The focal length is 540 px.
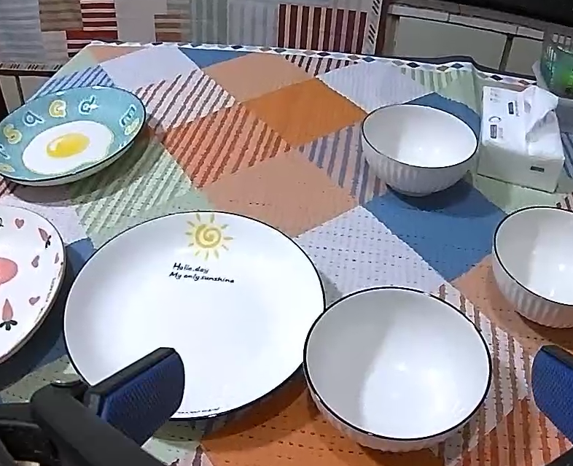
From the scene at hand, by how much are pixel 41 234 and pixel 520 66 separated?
137.4cm

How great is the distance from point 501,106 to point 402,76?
197mm

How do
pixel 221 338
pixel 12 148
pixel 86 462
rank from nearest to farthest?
1. pixel 86 462
2. pixel 221 338
3. pixel 12 148

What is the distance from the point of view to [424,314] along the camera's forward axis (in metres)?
0.36

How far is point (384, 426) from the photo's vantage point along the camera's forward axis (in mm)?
342

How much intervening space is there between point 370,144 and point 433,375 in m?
0.23

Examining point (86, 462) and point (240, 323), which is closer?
point (86, 462)

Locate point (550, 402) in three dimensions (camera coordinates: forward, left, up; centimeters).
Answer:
(11.7, -6.3, -4.2)

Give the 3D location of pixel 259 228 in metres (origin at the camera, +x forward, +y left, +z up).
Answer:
(0.457, 0.023, 0.004)

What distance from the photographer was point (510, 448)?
0.33 metres

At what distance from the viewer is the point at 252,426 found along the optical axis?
0.35 m

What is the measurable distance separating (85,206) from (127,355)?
19.7 cm

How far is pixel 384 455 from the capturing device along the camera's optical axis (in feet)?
1.10

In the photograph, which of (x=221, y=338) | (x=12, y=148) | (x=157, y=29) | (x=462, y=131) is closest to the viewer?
(x=221, y=338)

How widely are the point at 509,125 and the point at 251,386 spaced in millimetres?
386

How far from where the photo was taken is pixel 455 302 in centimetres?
43.2

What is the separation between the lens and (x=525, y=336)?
1.313 feet

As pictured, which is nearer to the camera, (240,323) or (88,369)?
(88,369)

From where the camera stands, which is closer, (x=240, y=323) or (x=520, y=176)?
(x=240, y=323)

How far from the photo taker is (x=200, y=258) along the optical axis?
0.46 meters

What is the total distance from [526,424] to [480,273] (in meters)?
0.15

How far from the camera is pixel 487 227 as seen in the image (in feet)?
1.63

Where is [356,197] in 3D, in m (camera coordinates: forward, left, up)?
(0.532, -0.069, 0.034)
